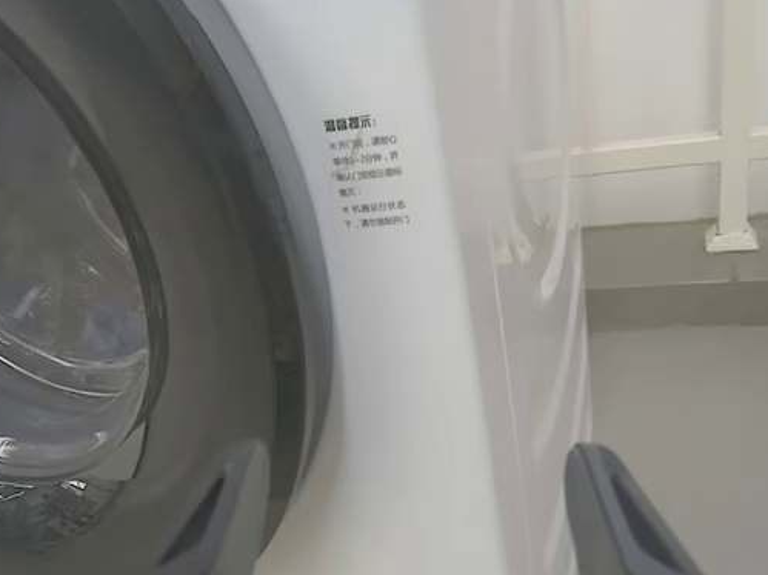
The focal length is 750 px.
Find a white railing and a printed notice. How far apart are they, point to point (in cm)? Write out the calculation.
White railing: pixel (747, 140), depth: about 115.7 cm
Printed notice: pixel (365, 140), depth: about 31.2 cm
Difference across the image: about 63.6 cm
Depth difference = 115.7 - 31.2 = 84.5 cm
Total distance = sqrt(difference across the image^2 + depth difference^2) = sqrt(63.6^2 + 84.5^2) = 105.8 cm
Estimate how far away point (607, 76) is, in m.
1.214
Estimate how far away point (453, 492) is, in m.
0.398
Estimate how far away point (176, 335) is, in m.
0.367
